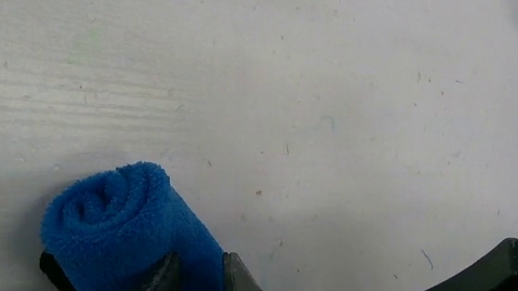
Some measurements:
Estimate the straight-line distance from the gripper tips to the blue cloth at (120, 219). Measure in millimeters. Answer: roughly 36 millimeters
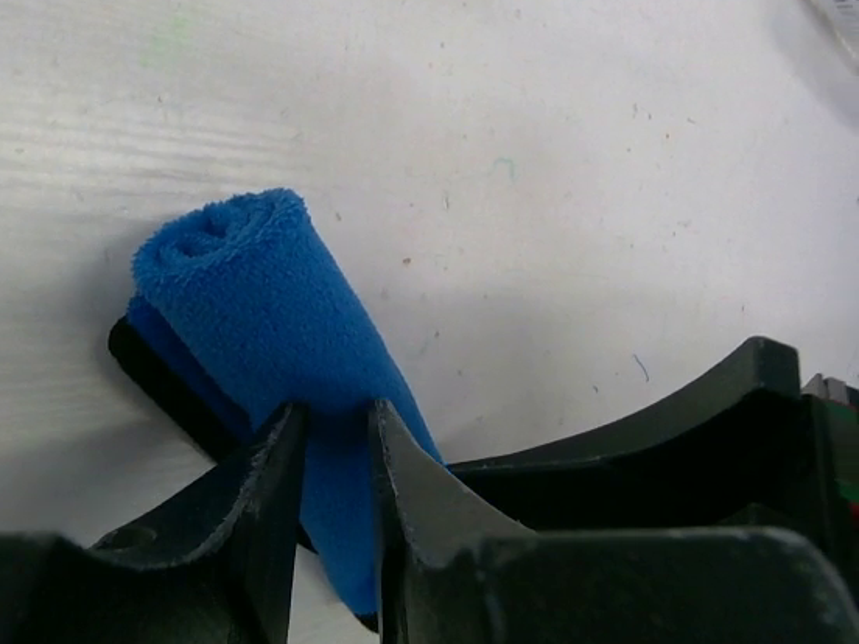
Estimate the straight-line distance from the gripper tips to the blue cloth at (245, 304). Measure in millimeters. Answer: roughly 37 millimeters
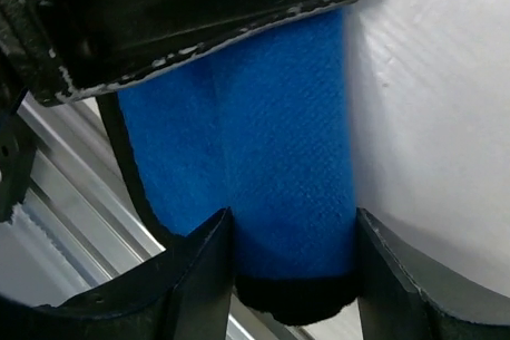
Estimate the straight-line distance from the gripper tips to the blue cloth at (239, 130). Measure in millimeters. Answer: roughly 36 millimeters
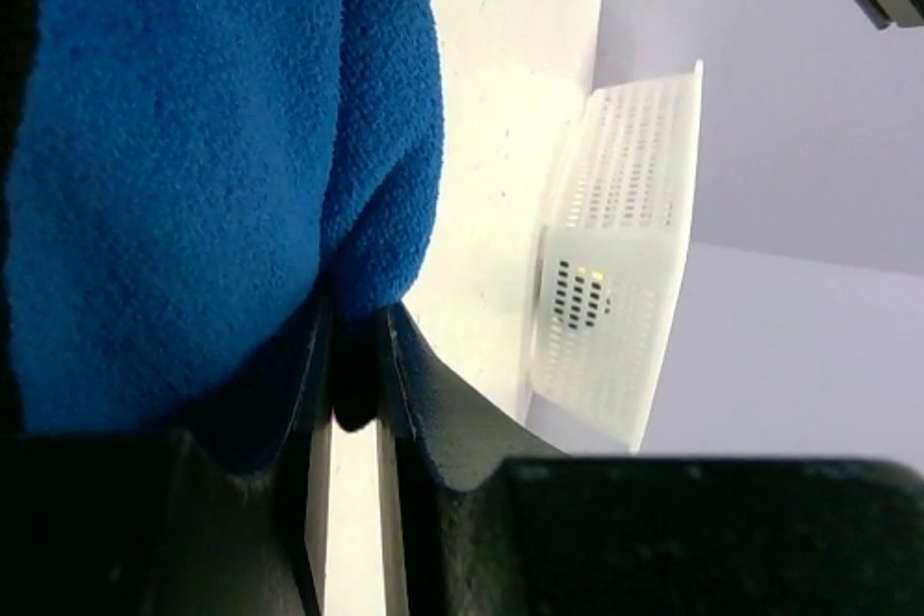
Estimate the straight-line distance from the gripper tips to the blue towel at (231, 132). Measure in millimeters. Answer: roughly 63 millimeters
